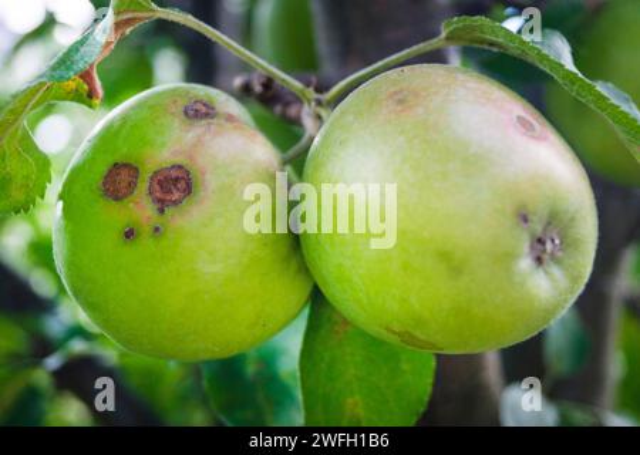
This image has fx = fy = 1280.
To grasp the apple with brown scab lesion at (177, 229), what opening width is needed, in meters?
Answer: 0.059 m
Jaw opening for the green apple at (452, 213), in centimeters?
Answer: 6.1 cm
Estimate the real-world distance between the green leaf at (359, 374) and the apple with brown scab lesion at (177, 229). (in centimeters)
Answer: 7.6 cm
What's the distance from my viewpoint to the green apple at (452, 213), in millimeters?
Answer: 252 mm
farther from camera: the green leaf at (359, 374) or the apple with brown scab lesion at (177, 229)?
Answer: the green leaf
